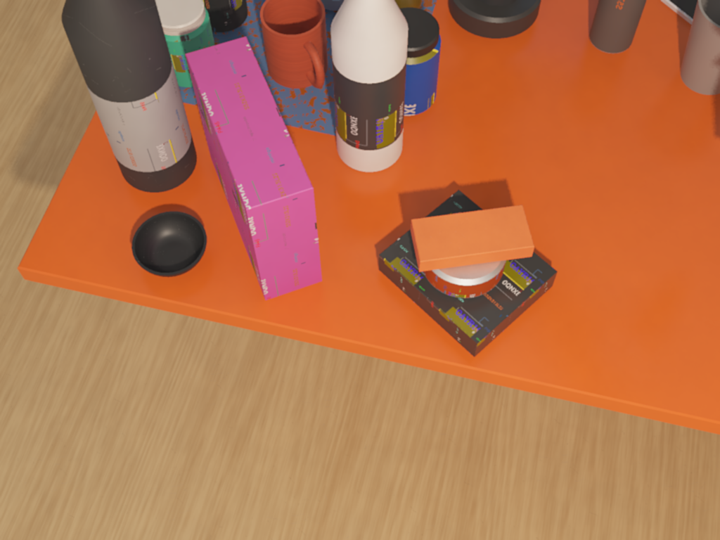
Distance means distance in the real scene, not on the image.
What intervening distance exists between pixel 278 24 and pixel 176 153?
8.77 inches

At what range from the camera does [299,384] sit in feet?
5.27

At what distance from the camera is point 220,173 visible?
0.99m

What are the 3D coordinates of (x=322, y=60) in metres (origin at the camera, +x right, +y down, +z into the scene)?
(-0.045, -0.248, 1.096)

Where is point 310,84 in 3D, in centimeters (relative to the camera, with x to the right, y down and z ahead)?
(-6.0, -22.3, 111.2)

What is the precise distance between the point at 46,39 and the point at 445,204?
4.457 feet

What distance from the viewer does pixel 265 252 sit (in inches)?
35.08

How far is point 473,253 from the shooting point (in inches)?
35.19

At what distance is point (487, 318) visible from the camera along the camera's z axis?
3.020ft

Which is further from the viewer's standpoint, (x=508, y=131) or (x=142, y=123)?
(x=508, y=131)

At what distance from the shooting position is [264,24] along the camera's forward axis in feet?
3.44

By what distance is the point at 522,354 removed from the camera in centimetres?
93.7

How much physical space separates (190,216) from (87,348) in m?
0.75

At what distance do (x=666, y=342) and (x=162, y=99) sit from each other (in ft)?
1.86

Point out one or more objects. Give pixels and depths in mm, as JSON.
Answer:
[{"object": "box", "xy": [257, 166], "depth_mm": 844}, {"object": "bowl", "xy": [169, 244], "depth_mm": 1002}]

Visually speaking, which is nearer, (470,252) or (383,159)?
(470,252)

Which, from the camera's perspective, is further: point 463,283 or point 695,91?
point 695,91

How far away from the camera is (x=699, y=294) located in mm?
969
